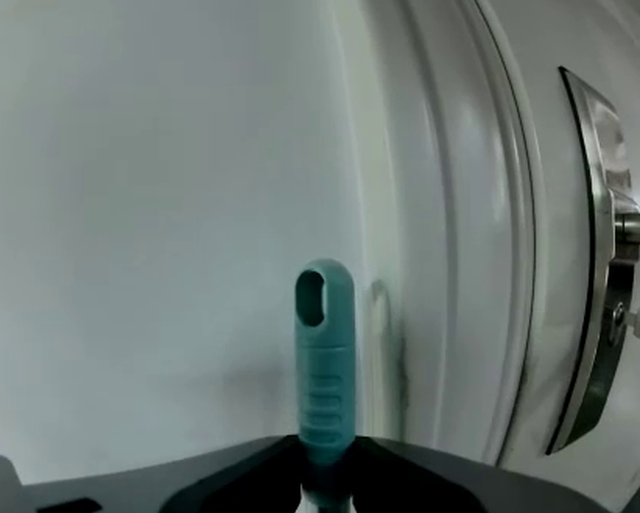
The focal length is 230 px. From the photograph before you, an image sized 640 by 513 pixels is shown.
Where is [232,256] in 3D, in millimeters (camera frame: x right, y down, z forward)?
(-40, -1, 107)

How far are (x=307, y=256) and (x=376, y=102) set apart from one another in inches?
2.75

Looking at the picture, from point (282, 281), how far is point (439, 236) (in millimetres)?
71

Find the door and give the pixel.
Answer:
(562, 208)

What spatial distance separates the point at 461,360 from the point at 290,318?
90 mm

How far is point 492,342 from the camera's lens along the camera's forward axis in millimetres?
103

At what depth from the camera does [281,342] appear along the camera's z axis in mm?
107

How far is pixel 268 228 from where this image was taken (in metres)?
0.108

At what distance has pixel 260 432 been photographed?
0.105 m

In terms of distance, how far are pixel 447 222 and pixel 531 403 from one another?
0.158 metres

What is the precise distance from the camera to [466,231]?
94mm

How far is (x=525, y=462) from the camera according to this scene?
11.0 centimetres

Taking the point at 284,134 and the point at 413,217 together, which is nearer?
the point at 413,217

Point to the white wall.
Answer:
(100, 225)

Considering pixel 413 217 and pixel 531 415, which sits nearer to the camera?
pixel 413 217

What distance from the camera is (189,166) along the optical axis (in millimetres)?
108

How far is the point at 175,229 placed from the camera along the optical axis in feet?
0.350

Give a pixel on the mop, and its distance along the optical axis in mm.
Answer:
[323,362], 80 mm

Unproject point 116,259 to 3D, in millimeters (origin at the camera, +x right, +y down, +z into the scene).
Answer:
(-107, -4, 105)
